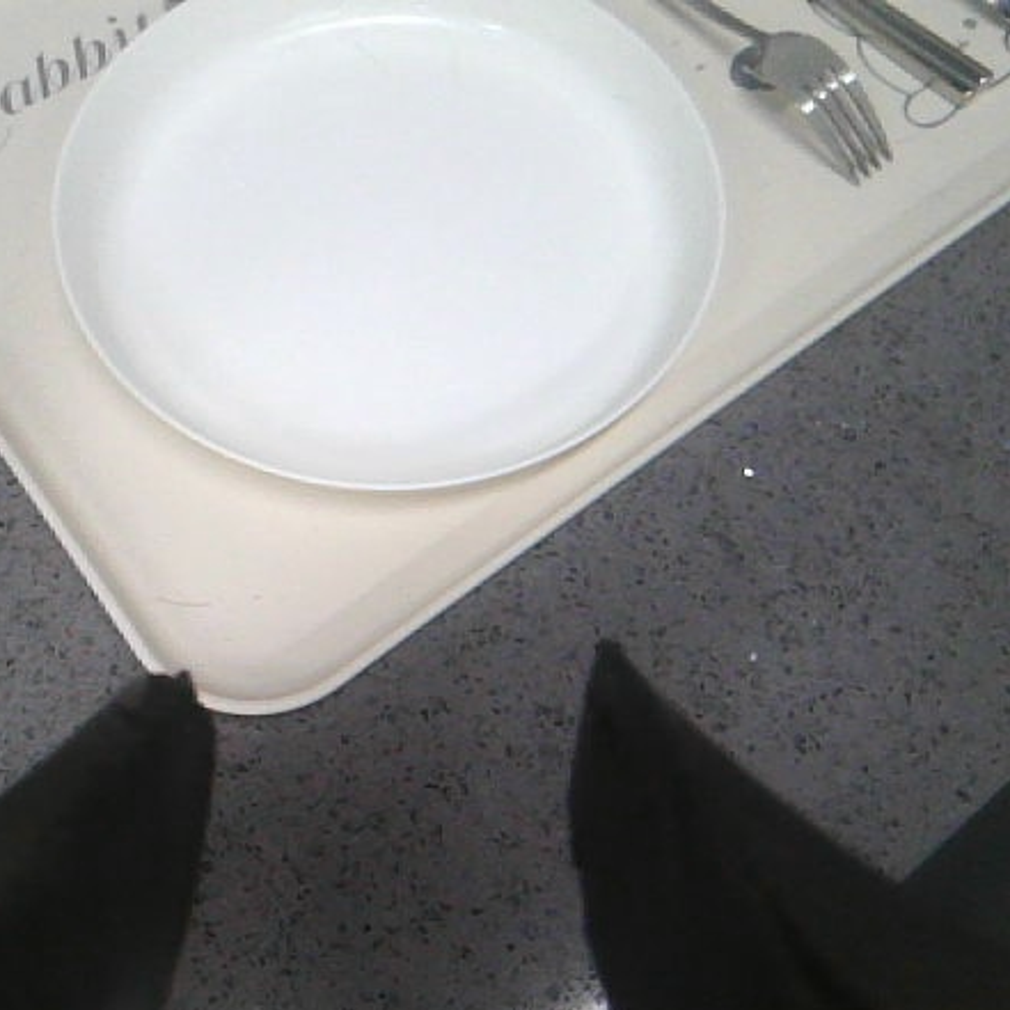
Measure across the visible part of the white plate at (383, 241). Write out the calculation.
Actual span ≈ 18.2 cm
Edge pixels: (58, 245), (720, 245)
Apparent span = 720 - 58 = 662 px
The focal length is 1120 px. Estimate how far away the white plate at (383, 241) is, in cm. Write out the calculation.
Depth = focal length · actual span / apparent span = 1120 · 18.2 / 662 = 30.8 cm
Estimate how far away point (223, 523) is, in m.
0.291
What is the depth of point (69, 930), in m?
0.088
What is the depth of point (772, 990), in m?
0.078
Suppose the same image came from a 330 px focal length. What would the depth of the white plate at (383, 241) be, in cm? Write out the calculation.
Depth = focal length · actual span / apparent span = 330 · 18.2 / 662 = 9.1 cm
